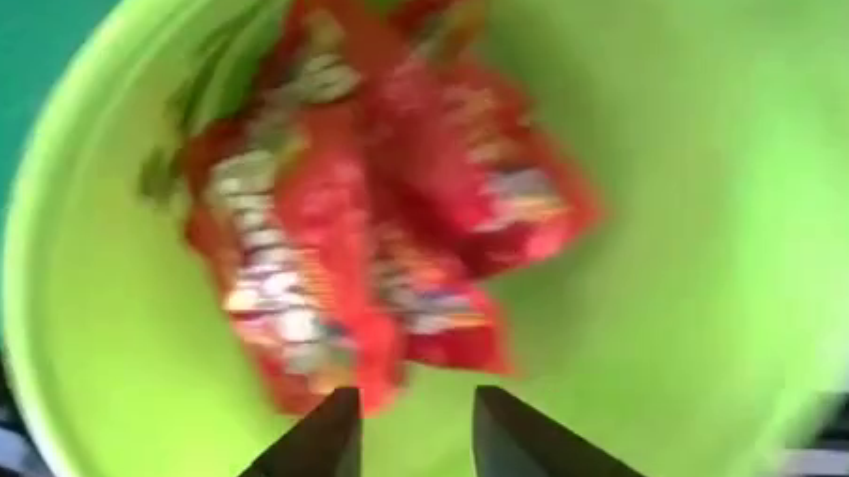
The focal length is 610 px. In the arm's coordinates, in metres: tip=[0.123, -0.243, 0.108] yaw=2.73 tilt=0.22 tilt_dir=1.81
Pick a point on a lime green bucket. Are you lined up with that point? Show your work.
Lime green bucket: pixel (679, 355)
Where the gripper would land: (393, 321)
Error right in the image ≈ 0.062 m
Error up in the image ≈ -0.005 m
Image right, in the arm's axes = (cos(yaw), sin(yaw)) = (cos(2.73), sin(2.73)) = (-0.916, 0.400)
Image up, in the arm's axes = (-sin(yaw), cos(yaw)) = (-0.400, -0.916)
Move = error right * image right + error up * image up = 0.062 * (-0.916, 0.400) + (-0.005) * (-0.400, -0.916) = (-0.055, 0.029) m
Goal = tip + move = (0.123, -0.243) + (-0.055, 0.029) = (0.068, -0.214) m
Length of the move = sqrt((-0.055)^2 + 0.029^2) = 0.062 m
Lined up (within 0.02 m)? 0.062 >= 0.02, so no
